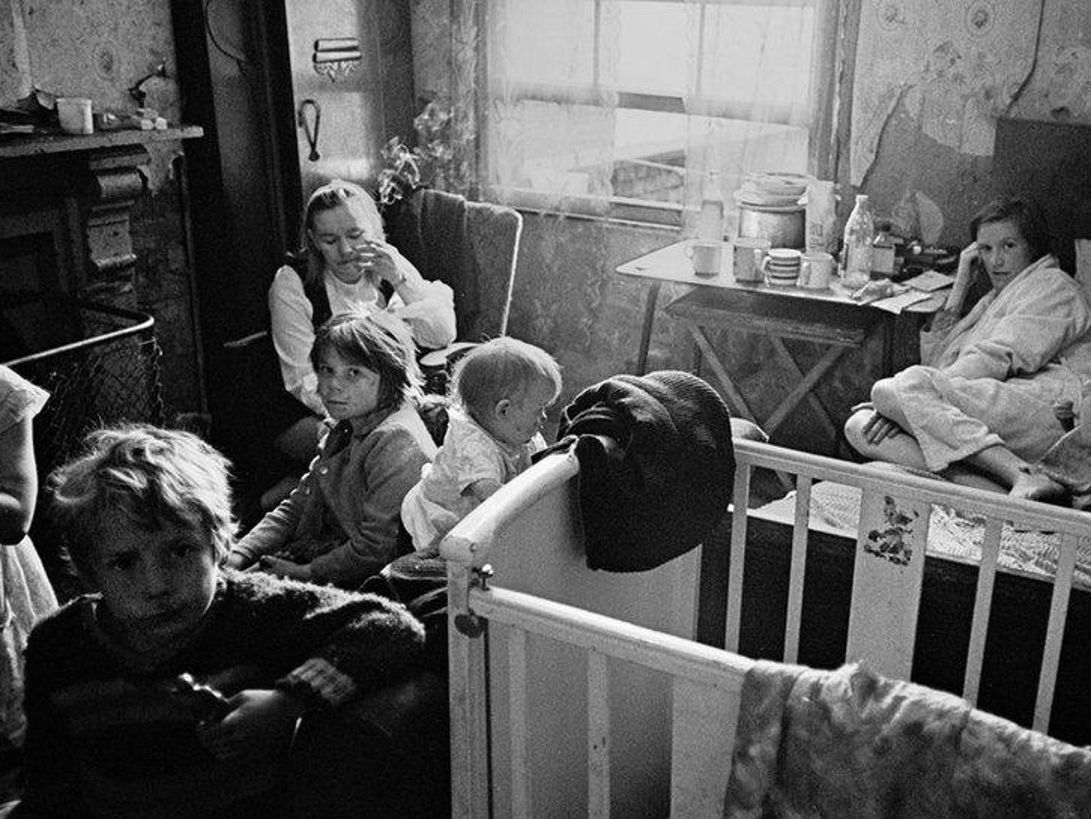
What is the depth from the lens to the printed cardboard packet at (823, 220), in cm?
370.5
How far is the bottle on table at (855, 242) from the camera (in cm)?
359.0
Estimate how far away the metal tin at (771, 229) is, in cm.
370.9
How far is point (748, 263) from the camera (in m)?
3.51
